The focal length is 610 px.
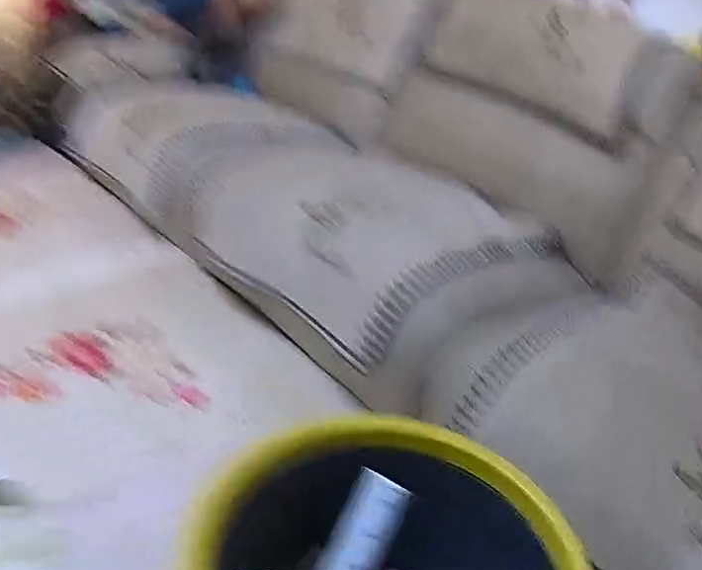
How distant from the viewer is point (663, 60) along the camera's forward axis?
115.8cm

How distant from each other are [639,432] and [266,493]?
24.21 inches

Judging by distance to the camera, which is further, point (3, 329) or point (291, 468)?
point (3, 329)

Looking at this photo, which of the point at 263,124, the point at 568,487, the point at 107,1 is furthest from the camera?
the point at 107,1

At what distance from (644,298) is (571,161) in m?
0.335

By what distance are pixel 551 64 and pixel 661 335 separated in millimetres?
686

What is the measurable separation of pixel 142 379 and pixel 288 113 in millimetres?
1010

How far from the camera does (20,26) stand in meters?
2.159

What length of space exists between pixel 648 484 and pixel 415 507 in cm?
49.2

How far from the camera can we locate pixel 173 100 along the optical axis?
1.649 metres

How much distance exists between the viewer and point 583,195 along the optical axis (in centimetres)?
125.8

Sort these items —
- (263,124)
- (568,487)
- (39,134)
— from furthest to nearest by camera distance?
(39,134) → (263,124) → (568,487)

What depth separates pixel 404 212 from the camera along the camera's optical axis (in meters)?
1.136

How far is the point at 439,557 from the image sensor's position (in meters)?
0.351

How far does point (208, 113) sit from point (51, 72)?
0.750 metres

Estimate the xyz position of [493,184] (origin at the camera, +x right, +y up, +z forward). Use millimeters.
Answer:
(338, 246, 1404)

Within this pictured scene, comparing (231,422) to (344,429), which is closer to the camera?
(344,429)

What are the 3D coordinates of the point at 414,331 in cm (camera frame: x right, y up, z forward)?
(9.7, -6.9, 92.9)

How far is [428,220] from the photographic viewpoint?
1.122m

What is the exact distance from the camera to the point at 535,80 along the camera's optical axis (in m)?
1.347

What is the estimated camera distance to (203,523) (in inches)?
10.62

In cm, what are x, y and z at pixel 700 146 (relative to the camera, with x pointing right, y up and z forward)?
(74.3, 33.1, 112.2)

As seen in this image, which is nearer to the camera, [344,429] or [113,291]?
[344,429]
